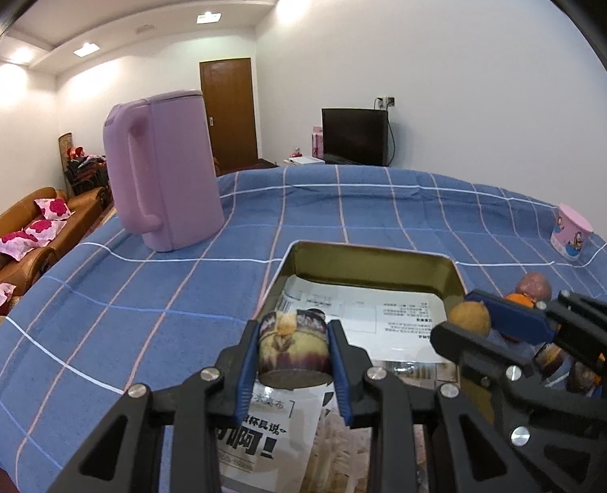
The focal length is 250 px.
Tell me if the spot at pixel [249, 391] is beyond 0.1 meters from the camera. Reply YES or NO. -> NO
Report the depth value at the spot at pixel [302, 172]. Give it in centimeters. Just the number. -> 40.8
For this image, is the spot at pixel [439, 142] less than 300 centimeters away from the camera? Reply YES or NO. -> YES
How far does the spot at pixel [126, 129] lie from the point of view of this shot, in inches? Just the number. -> 7.4
